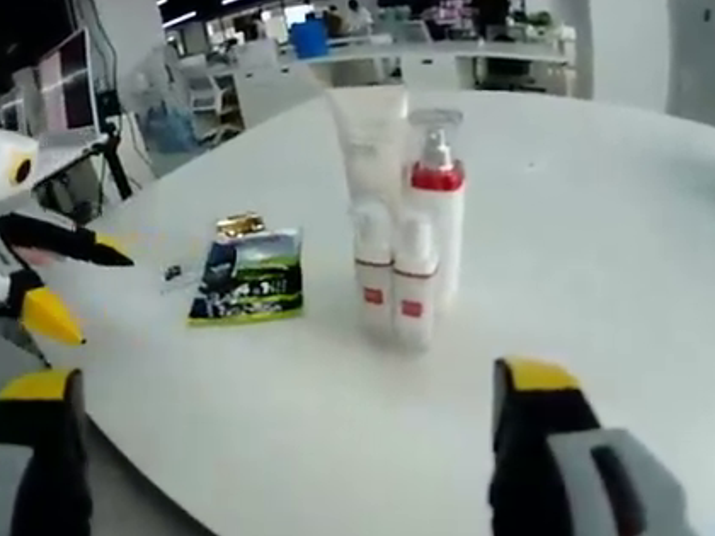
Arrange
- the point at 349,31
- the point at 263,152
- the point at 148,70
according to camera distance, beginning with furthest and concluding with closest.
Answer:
the point at 349,31
the point at 148,70
the point at 263,152

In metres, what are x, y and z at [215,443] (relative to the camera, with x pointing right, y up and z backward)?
(-0.094, -0.131, -0.221)

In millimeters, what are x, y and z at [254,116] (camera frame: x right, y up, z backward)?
(-885, 1331, -2841)

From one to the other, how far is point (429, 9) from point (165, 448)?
17.338ft

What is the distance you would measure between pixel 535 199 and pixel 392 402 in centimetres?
34.2

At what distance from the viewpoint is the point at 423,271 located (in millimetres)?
227

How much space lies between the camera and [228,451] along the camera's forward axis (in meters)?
0.216

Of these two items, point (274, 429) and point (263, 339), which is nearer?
point (274, 429)

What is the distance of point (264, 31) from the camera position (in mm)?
3998

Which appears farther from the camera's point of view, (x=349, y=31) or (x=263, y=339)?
(x=349, y=31)

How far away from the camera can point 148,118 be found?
3.194 meters

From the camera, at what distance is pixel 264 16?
4155mm

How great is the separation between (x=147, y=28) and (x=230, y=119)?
6.852 feet

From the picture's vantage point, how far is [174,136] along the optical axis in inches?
122.73

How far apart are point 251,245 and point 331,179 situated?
20.1 cm

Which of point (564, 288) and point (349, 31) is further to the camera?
point (349, 31)

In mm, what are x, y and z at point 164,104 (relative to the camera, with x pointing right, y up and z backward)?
(-2098, 1778, -3205)

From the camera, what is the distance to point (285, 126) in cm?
85.5

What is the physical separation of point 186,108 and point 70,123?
10.247ft

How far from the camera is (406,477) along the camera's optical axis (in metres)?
0.198

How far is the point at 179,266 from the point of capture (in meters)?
0.399

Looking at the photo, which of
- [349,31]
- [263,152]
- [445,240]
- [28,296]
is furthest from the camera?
[349,31]

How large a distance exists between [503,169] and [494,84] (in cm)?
286.3
